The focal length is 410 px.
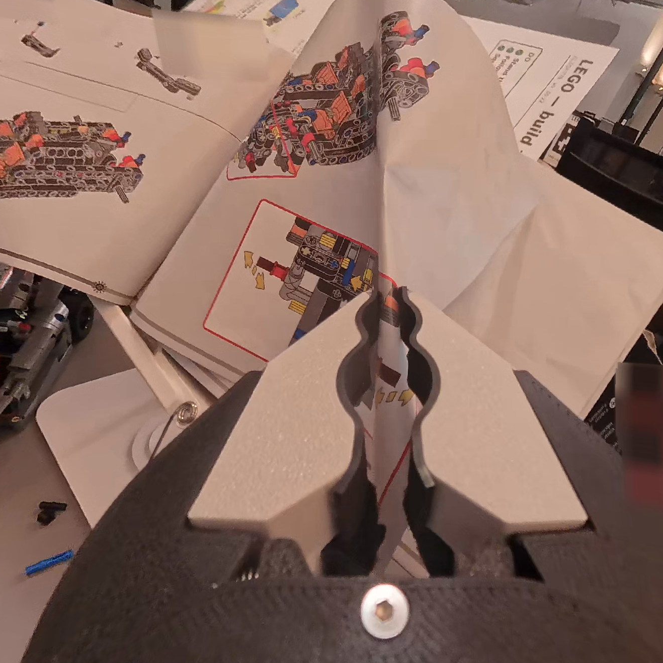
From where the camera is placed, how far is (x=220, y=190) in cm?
23.2

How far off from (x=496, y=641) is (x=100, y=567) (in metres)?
0.054

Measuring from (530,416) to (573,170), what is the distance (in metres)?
0.975

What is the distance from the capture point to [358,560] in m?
0.168

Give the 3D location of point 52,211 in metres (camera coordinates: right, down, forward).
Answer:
(-0.147, -0.066, 0.246)

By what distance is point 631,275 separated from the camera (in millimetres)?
166

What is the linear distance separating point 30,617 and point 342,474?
318 mm

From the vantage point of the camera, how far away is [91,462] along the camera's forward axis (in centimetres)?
36.5

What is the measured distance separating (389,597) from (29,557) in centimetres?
35.0

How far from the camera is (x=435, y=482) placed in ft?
0.223

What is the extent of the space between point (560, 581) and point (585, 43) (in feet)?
0.962

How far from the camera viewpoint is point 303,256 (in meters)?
0.198

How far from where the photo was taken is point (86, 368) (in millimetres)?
444

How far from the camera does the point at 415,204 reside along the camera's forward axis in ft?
0.485

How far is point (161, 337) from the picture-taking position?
22.9 centimetres

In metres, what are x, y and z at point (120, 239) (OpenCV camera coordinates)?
(-0.111, -0.051, 0.242)

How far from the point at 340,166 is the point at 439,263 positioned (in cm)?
7.2

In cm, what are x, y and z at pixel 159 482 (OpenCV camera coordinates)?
(-2.8, 2.5, 7.4)
